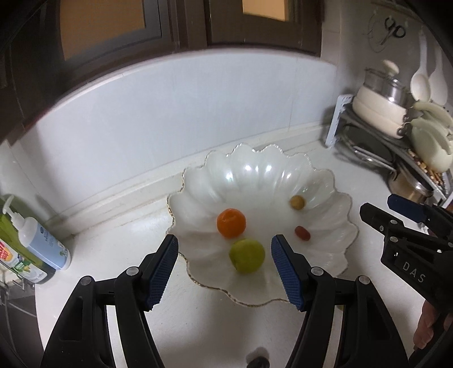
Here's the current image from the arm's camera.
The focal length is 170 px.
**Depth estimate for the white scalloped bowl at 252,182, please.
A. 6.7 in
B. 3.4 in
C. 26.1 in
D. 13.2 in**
D

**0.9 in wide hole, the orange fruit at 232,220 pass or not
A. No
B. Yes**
A

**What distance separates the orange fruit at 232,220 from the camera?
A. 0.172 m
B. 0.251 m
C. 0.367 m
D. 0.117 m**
B

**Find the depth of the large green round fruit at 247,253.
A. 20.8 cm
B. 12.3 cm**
A

